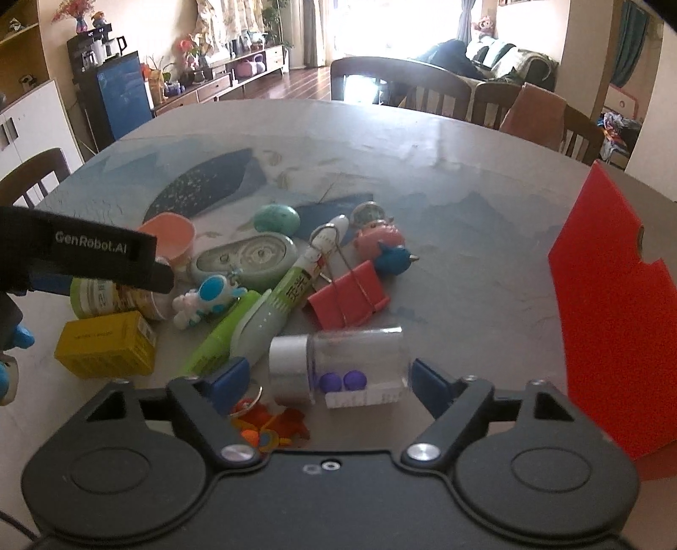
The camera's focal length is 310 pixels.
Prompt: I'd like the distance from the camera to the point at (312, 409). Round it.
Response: About 17 centimeters.

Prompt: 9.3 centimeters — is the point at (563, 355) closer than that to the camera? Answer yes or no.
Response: No.

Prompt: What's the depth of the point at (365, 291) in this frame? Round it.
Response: About 20 centimeters.

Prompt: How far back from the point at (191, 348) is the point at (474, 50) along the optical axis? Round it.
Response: About 222 centimeters.

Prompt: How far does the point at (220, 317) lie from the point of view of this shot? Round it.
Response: About 20 centimeters.

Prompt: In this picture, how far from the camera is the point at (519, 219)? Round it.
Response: About 28 centimeters.

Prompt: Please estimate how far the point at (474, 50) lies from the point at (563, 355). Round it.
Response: About 370 centimeters.

